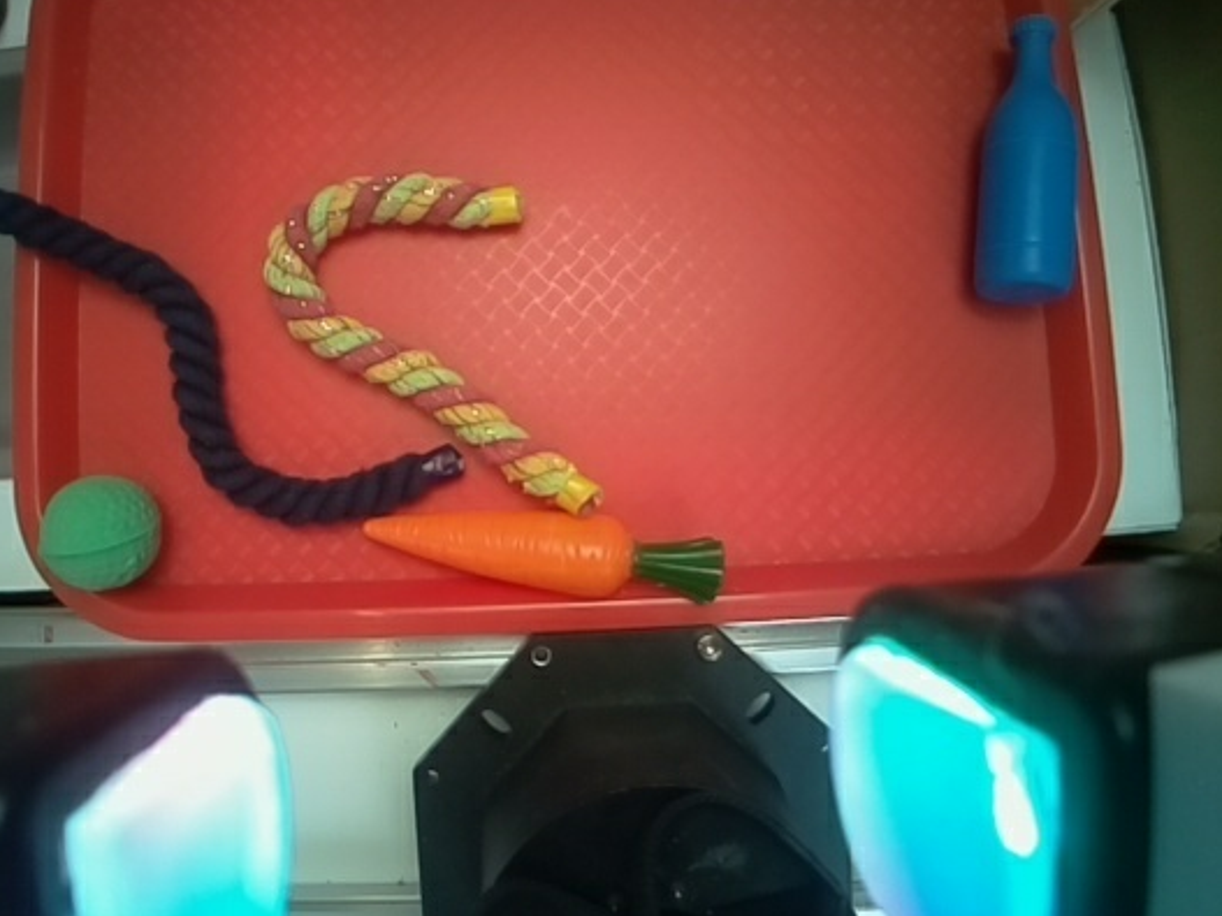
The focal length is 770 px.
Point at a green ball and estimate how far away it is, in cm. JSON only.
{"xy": [98, 534], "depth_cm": 26.7}
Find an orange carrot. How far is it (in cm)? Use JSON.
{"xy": [527, 550], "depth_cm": 27.5}
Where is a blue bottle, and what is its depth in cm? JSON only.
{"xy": [1028, 175], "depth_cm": 28.1}
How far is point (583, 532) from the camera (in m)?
0.278
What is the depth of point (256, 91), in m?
0.309
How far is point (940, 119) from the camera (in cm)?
30.9
